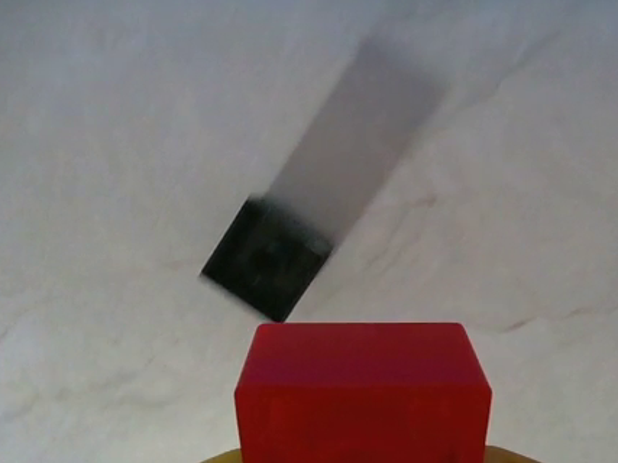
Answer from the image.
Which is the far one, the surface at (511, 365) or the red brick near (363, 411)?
the surface at (511, 365)

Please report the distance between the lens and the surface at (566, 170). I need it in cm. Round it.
Around 19 cm.

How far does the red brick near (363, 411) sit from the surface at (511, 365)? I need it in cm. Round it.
I get 15 cm.

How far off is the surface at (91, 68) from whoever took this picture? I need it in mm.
211 mm or so.

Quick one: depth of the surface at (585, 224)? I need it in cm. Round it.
Estimated at 19 cm.

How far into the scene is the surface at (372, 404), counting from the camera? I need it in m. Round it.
0.07 m.

